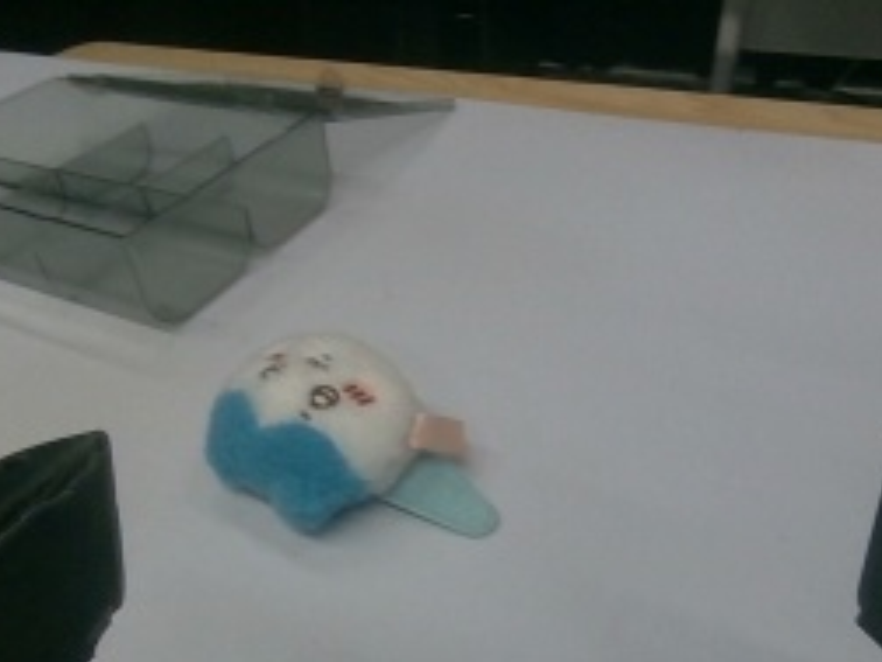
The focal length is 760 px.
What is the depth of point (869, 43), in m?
1.490
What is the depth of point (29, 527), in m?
0.068
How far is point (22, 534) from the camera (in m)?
0.067
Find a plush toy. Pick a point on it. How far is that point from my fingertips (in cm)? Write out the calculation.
Where the fingertips would meet: pixel (472, 464), depth ≈ 11.2 cm
Plush toy: pixel (327, 443), depth ≈ 20.2 cm
Forward = object depth - fingertip depth = 20.2 - 11.2 = 9.0 cm
Right of the fingertips ≈ -3.1 cm
Down from the fingertips ≈ 0.0 cm
Distance = sqrt(forward^2 + right^2 + down^2) = sqrt(9.0^2 + (-3.1)^2 + 0.0^2) = 9.5 cm
